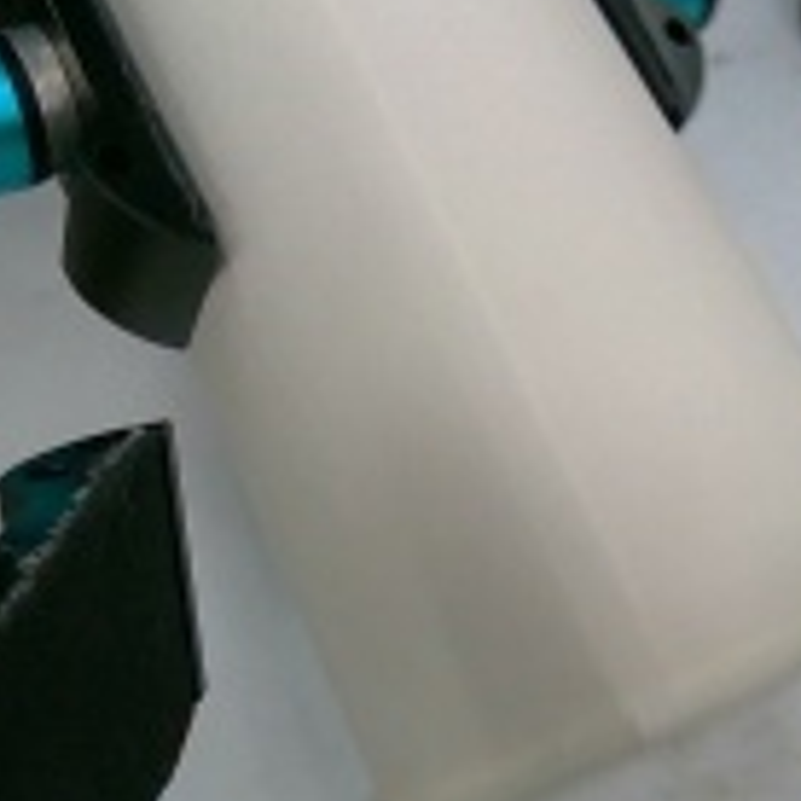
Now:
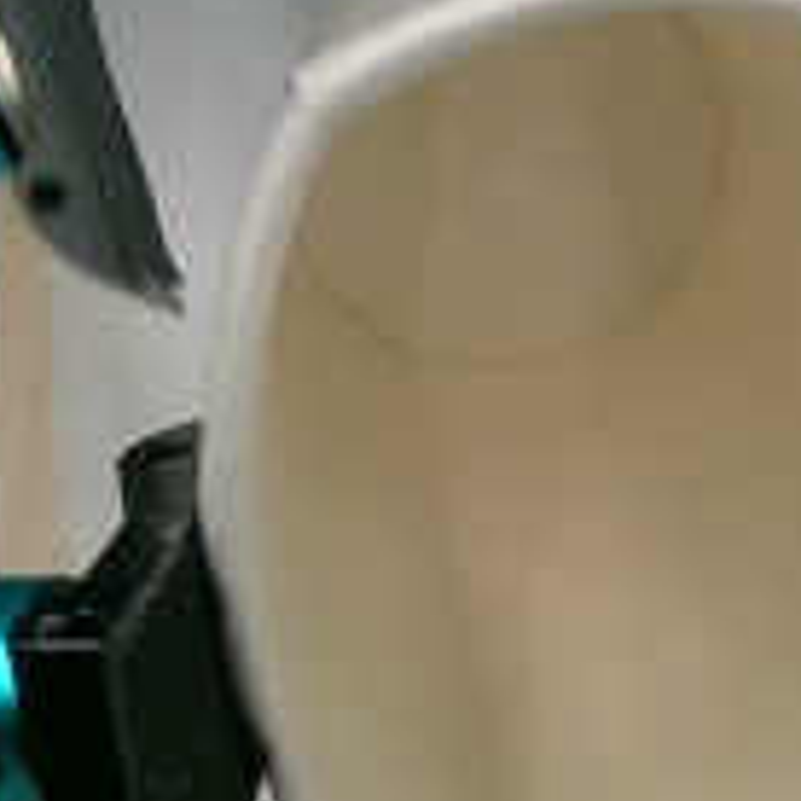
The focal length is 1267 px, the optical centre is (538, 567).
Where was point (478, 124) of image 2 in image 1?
hidden
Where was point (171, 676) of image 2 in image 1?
on the gripper
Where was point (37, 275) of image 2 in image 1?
out of view
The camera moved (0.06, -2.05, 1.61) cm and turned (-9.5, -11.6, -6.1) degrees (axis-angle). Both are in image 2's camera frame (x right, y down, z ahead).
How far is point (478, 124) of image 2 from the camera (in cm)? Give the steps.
Same point in image 1: hidden, so can't triangulate
Estimated depth ≈ 13.3 cm
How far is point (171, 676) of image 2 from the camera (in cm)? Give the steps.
Same point in image 1: it moves with the camera, so can't triangulate
Estimated depth ≈ 8.0 cm
